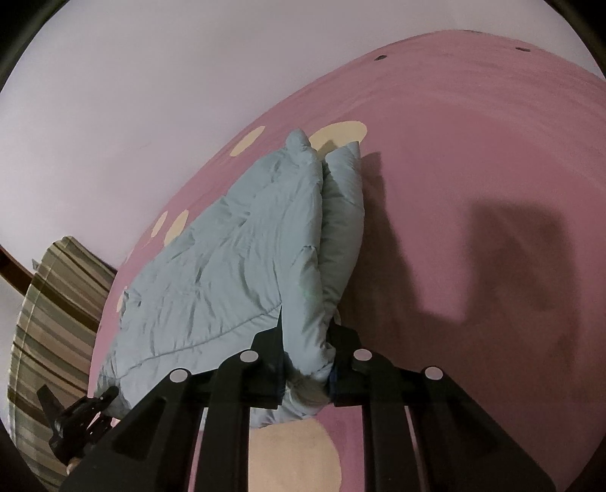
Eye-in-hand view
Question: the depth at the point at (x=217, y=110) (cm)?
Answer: Close to 53.4 centimetres.

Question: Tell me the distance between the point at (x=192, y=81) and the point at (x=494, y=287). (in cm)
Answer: It comes to 75.7 centimetres.

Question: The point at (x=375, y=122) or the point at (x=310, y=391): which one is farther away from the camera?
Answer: The more distant is the point at (x=375, y=122).

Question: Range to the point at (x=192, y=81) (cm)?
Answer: About 45.1 centimetres from the camera.

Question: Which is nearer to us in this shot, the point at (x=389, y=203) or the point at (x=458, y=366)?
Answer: The point at (x=458, y=366) is nearer the lens.

